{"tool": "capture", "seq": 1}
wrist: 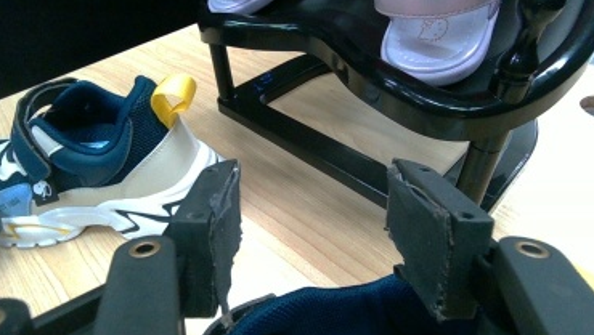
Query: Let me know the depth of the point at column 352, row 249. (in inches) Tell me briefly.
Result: Around 9.2 in.
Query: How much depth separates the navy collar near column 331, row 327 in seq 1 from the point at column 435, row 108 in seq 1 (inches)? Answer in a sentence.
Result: The point at column 435, row 108 in seq 1 is farther by 1.8 in.
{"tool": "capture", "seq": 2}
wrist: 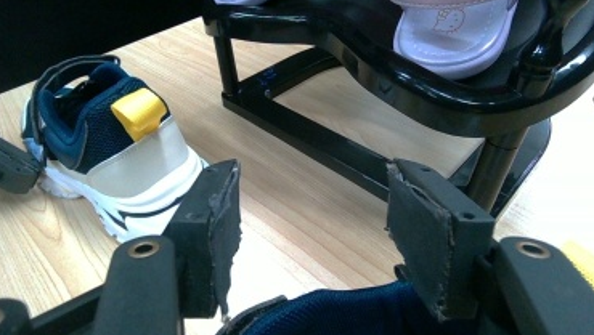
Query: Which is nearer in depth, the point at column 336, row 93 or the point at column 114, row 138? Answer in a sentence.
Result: The point at column 114, row 138 is the nearer one.
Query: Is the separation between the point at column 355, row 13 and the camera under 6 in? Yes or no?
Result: No
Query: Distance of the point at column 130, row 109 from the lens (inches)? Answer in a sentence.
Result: It's roughly 7.7 in from the lens.
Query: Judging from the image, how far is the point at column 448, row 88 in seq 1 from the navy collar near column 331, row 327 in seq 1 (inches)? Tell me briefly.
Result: Around 5.1 in, point to point.
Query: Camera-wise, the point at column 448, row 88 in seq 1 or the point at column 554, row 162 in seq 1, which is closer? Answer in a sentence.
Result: That's the point at column 448, row 88 in seq 1.
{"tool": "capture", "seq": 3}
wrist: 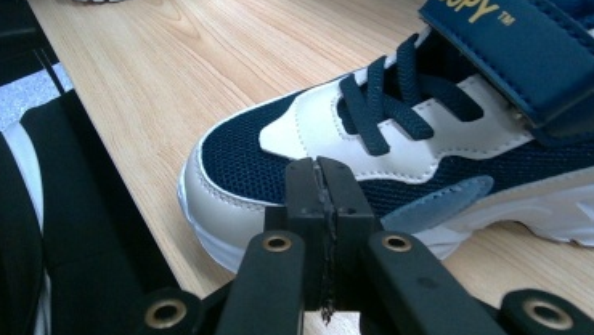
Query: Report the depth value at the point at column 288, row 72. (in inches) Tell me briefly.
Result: Looks like 9.5 in.
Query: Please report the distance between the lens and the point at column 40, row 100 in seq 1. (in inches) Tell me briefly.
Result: Close to 8.7 in.
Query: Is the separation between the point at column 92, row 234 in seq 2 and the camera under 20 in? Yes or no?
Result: Yes
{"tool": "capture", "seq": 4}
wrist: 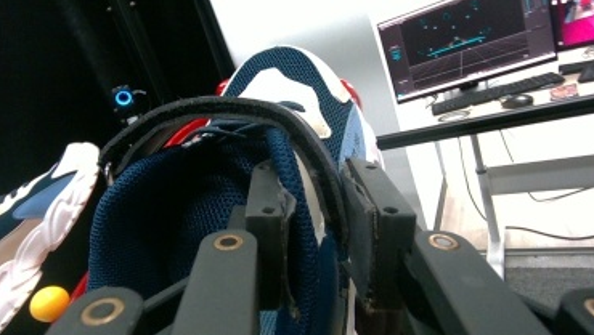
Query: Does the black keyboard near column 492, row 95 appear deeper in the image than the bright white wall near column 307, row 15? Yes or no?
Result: No
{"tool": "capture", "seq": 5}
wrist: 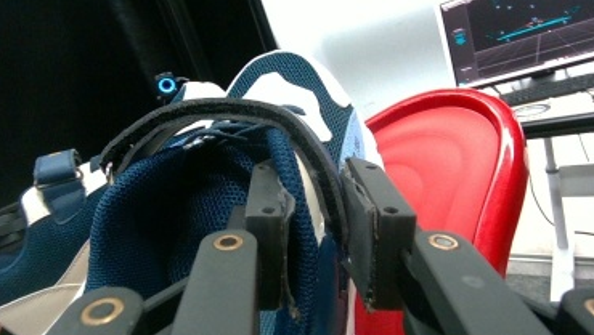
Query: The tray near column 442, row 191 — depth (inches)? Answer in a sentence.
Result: I'd estimate 8.6 in.
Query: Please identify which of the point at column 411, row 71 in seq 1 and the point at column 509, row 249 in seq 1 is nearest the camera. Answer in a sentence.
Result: The point at column 509, row 249 in seq 1 is closer to the camera.
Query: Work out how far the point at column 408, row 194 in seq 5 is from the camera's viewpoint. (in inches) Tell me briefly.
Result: About 9.2 in from the camera.
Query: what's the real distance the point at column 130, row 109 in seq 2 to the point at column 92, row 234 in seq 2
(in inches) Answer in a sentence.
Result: That's roughly 4.4 in.
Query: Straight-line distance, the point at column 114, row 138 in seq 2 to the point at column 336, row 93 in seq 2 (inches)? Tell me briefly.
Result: roughly 9.0 in
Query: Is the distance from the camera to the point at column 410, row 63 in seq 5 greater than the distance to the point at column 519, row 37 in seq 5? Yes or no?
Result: Yes
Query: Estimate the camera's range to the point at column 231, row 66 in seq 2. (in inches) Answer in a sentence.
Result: That's 13.2 in.
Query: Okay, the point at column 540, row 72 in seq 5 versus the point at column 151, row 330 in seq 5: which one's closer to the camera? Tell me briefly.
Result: Going with the point at column 151, row 330 in seq 5.
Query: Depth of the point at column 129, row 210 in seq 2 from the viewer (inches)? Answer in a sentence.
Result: The camera is 8.9 in from the point at column 129, row 210 in seq 2.
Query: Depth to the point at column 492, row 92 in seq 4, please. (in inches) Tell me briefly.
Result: Maybe 55.1 in.
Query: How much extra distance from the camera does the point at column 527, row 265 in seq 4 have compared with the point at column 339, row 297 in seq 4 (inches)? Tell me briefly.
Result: About 55.8 in further away.
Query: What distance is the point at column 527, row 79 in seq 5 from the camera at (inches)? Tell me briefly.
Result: Looks like 53.1 in.
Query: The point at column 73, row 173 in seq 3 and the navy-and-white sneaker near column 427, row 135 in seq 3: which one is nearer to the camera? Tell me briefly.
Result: Closer: the navy-and-white sneaker near column 427, row 135 in seq 3
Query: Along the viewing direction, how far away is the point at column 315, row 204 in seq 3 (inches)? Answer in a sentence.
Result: Its depth is about 3.2 in.
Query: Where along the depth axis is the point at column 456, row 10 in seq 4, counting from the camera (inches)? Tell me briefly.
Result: Estimated at 55.0 in.
